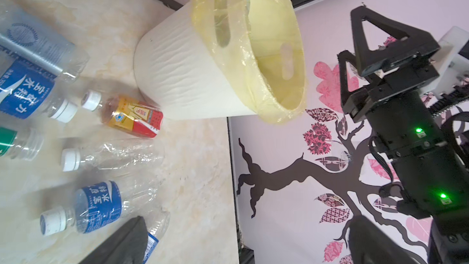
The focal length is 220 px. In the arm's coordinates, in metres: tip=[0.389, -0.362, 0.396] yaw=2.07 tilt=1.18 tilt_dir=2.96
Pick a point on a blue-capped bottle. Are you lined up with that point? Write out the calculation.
Blue-capped bottle: pixel (14, 33)
Where the gripper would land if lowered straight down: (5, 204)
Offset right in the picture: about -0.055 m, ignoring height (the point only appears right of the landing spot because of the viewpoint)
Offset up in the picture: about 0.192 m
Picture right, in the arm's axes = (cos(yaw), sin(yaw)) = (cos(2.07), sin(2.07)) = (-0.479, 0.878)
Picture up, in the arm's axes = (-sin(yaw), cos(yaw)) = (-0.878, -0.479)
Move = offset right * picture right + offset up * picture up = -0.055 * (-0.479, 0.878) + 0.192 * (-0.878, -0.479) = (-0.142, -0.140) m
New position = tip + move = (0.389, -0.362) + (-0.142, -0.140) = (0.247, -0.502) m
Distance to move = sqrt((-0.142)^2 + (-0.140)^2) = 0.199 m
Lined up (within 0.02 m)? 0.199 >= 0.02, so no
